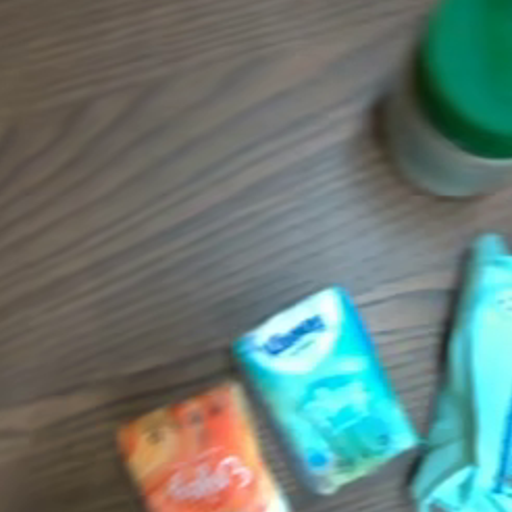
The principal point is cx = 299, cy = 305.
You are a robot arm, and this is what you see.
Query: Give the 3D coordinates of the teal tissue pack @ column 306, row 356 relative to the camera origin, in centimeters, with the axis convention x right, y down, z forward.
Result: 0.3, 2.0, 26.8
